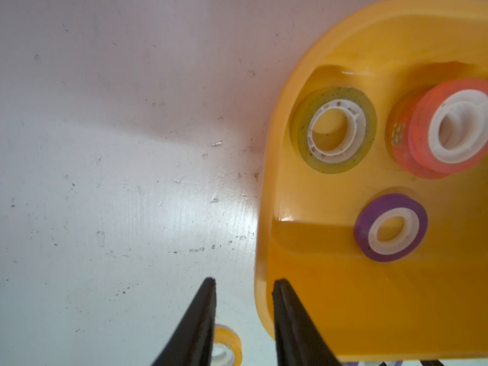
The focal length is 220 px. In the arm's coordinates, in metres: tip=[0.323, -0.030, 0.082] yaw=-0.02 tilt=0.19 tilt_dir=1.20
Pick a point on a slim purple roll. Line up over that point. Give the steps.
Slim purple roll: at (395, 200)
Spot straight below the gripper: (236, 212)
Error right in the image ≈ 0.117 m
Error up in the image ≈ 0.008 m
Image right, in the arm's axes = (cos(yaw), sin(yaw)) = (cos(-0.02), sin(-0.02)) = (1.000, -0.020)
Image up, in the arm's axes = (-sin(yaw), cos(yaw)) = (0.020, 1.000)
Move = error right × image right + error up × image up = 0.117 × (1.000, -0.020) + 0.008 × (0.020, 1.000) = (0.117, 0.006) m
Target = tip + move = (0.323, -0.030) + (0.117, 0.006) = (0.440, -0.024) m
Length of the move = √(0.117² + 0.006²) = 0.117 m
Lined up already (within 0.02 m)? 0.117 ≥ 0.02, so no
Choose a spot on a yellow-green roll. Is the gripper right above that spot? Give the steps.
Yellow-green roll: at (332, 147)
Spot straight below the gripper: (236, 212)
Error right in the image ≈ 0.065 m
Error up in the image ≈ 0.046 m
Image right, in the arm's axes = (cos(yaw), sin(yaw)) = (cos(-0.02), sin(-0.02)) = (1.000, -0.020)
Image up, in the arm's axes = (-sin(yaw), cos(yaw)) = (0.020, 1.000)
Move = error right × image right + error up × image up = 0.065 × (1.000, -0.020) + 0.046 × (0.020, 1.000) = (0.066, 0.045) m
Target = tip + move = (0.323, -0.030) + (0.066, 0.045) = (0.389, 0.015) m
Length of the move = √(0.066² + 0.045²) = 0.080 m
Lined up (within 0.02 m)? 0.080 ≥ 0.02, so no
